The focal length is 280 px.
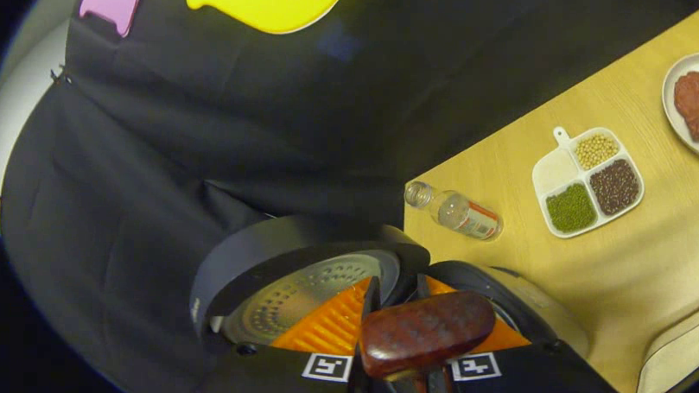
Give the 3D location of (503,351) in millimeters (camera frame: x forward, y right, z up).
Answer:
(73, 50, -66)

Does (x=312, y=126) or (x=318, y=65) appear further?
(x=312, y=126)

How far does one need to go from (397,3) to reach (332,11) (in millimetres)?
110

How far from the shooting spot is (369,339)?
83 mm

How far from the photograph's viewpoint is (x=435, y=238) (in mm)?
562

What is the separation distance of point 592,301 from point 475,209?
0.800 feet

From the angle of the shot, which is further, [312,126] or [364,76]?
[312,126]

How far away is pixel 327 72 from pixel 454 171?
366mm

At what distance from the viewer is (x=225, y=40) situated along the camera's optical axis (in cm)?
42.9

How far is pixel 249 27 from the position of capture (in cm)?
40.2

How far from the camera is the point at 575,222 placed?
29.5cm

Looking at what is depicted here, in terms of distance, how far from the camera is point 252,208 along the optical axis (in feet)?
2.71

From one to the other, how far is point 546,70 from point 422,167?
0.39 metres

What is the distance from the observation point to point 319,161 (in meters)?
0.67

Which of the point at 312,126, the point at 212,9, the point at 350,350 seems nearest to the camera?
the point at 350,350

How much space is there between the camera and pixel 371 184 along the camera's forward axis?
0.72 meters

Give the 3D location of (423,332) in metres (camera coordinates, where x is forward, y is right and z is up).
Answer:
(0.079, 0.022, -0.052)

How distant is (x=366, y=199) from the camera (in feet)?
2.50

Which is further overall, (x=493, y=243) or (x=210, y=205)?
(x=210, y=205)

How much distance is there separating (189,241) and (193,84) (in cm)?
52.2

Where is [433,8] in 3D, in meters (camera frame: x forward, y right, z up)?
(0.332, 0.122, 0.342)

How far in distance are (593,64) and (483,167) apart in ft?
1.16

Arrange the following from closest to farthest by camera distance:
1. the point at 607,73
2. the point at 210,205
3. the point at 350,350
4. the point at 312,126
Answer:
the point at 350,350, the point at 607,73, the point at 312,126, the point at 210,205
